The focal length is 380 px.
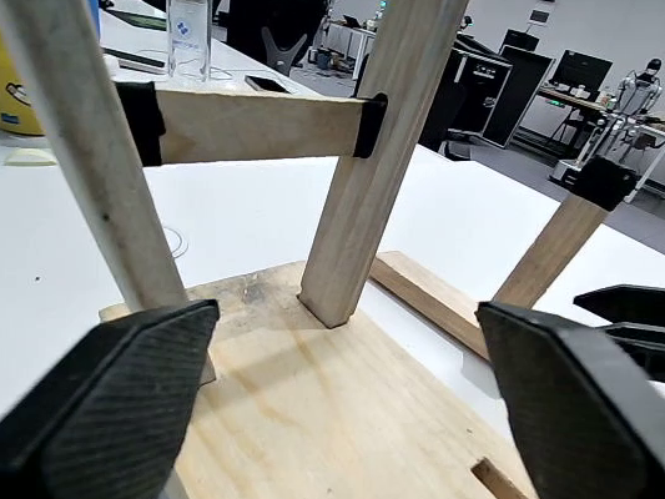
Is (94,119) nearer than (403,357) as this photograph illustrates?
Yes

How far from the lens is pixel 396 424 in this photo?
0.169 metres

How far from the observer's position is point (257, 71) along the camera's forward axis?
100.1cm

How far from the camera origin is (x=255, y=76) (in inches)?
37.29

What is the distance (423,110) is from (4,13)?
15.1 cm

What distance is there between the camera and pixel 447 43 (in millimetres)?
175

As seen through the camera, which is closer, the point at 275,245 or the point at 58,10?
the point at 58,10

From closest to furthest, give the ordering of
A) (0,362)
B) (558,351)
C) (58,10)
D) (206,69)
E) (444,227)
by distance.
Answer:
(558,351) < (58,10) < (0,362) < (444,227) < (206,69)

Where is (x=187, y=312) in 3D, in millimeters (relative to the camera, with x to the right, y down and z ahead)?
(-31, 14, 82)

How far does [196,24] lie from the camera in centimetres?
60.1

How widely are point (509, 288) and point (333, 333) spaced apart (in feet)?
0.385

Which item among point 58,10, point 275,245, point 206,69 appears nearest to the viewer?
point 58,10

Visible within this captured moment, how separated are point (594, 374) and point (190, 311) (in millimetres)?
77

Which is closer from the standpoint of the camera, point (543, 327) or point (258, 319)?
point (543, 327)

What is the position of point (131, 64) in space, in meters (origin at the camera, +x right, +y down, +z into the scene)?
(-0.375, -0.344, 0.755)

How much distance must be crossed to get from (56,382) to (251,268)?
241mm

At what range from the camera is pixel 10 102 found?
39.9 centimetres

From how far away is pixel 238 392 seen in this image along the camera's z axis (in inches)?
6.61

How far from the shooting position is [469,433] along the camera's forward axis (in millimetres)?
175

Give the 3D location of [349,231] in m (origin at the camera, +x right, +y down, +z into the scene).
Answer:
(0.010, -0.009, 0.206)

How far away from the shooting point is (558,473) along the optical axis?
5.9 cm

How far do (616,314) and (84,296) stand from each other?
0.347 m

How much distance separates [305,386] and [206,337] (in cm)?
10.1
